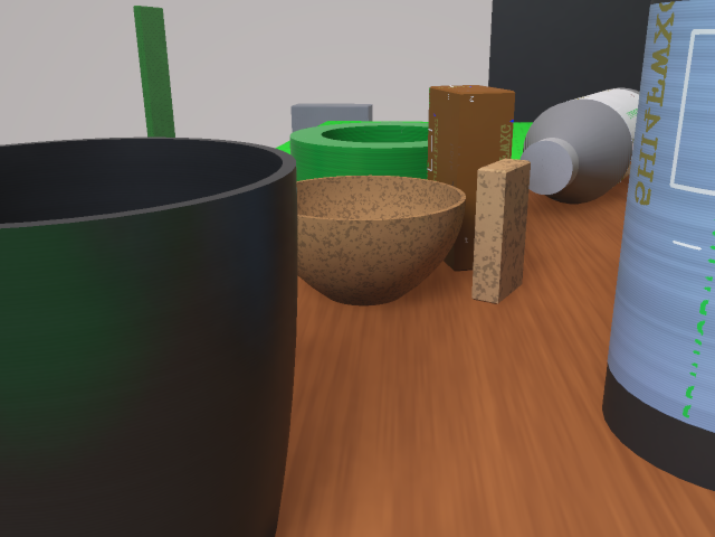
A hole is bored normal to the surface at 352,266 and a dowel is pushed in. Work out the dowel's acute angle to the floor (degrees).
25
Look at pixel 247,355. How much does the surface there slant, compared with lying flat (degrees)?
86
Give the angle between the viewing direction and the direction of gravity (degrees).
71
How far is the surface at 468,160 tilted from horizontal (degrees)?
90
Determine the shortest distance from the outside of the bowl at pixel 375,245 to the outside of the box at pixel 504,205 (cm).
0.4
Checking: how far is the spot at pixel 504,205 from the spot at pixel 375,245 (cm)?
5.4
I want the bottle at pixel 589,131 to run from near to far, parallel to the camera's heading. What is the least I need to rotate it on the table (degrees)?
32
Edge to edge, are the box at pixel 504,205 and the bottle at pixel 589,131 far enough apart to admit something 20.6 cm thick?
no
